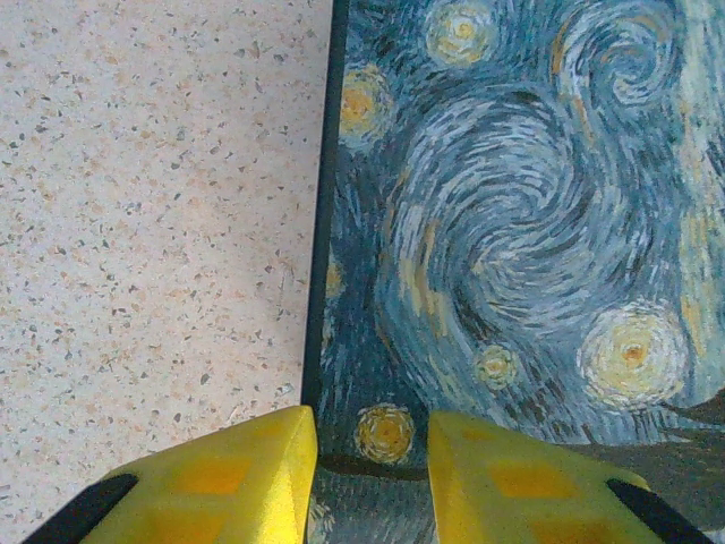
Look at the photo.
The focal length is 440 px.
So is pixel (604,478) further from the camera than 40mm, would you say? Yes or no?
yes

So is pixel (501,62) further from the camera than 190mm, would you say? Yes or no?
no

So is pixel (693,418) further from the camera than 60mm, would you say? Yes or no?
yes

So is pixel (293,213) further from the camera than 300mm, would you say? Yes or no?
no

So is pixel (414,235) further from the camera than 60mm, would you say? Yes or no?
yes

So is pixel (364,450) further from the camera than 60mm, would you say? Yes or no?
yes

